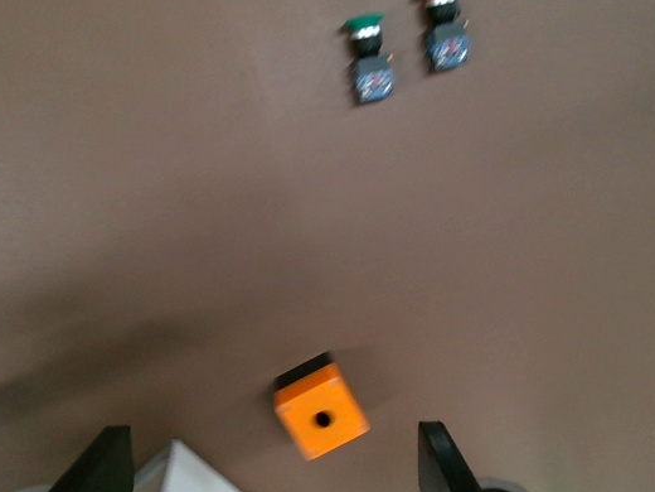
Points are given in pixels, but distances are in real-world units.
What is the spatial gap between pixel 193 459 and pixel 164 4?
493mm

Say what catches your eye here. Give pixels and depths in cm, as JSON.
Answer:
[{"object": "green-capped button", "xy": [368, 59], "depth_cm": 47.7}]

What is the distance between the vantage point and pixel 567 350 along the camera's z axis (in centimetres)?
61.3

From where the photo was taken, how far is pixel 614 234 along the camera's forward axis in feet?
1.913

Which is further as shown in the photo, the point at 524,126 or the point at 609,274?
the point at 609,274

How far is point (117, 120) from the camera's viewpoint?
48.1 centimetres

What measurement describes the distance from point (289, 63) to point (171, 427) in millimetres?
431

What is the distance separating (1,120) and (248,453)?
45.7 centimetres

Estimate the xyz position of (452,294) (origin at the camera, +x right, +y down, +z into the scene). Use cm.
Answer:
(14.6, 5.7, 57.5)

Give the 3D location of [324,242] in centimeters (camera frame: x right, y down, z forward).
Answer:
(-0.4, -0.3, 54.0)

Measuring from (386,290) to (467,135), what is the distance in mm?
192

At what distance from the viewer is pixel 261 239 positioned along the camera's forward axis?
0.529m

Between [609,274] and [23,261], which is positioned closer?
[23,261]

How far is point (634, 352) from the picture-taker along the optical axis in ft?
2.058

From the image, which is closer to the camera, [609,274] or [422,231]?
[422,231]

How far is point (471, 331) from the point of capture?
589 mm

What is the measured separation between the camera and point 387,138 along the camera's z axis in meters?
0.521

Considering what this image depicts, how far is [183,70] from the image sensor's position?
478 mm
